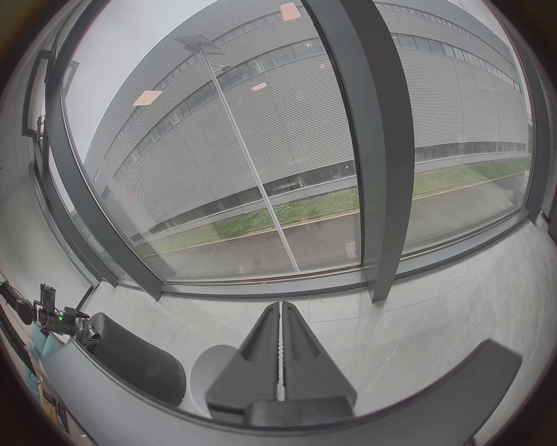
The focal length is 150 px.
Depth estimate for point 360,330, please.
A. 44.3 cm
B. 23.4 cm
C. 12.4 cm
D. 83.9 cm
A
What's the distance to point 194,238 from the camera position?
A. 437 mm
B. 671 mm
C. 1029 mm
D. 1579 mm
B
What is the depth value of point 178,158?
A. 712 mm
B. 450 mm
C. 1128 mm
B
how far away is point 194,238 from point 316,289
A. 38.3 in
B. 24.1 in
B
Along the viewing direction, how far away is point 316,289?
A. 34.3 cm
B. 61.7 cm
B
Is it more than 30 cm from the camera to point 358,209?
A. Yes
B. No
A
